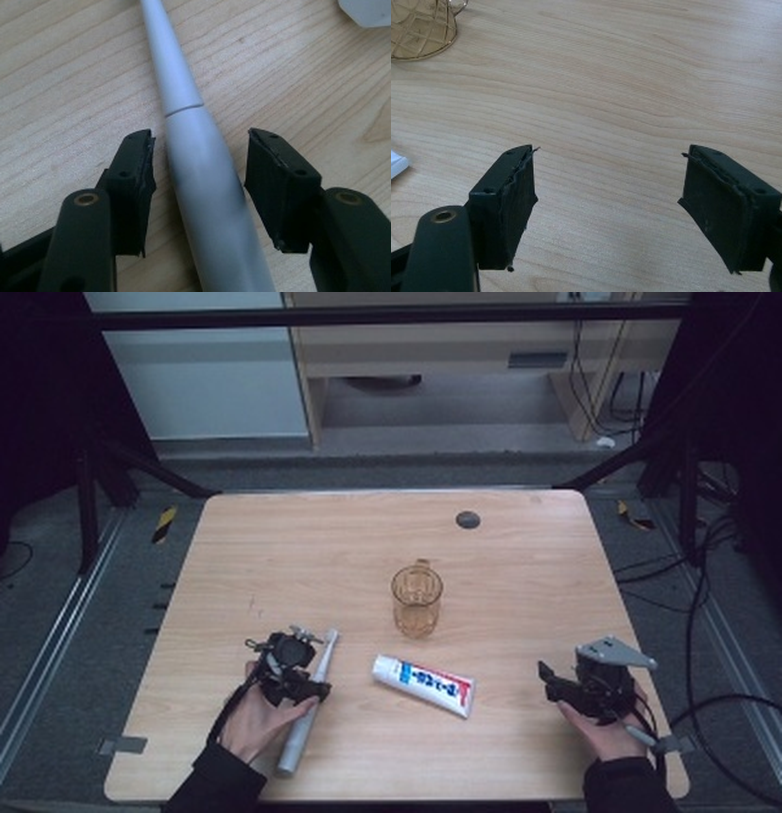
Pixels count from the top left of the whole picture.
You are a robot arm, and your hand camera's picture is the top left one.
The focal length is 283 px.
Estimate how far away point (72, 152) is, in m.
0.11
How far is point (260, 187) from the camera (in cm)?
8.6
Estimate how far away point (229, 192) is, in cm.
9.5
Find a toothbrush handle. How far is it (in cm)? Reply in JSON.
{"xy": [208, 176], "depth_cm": 9.5}
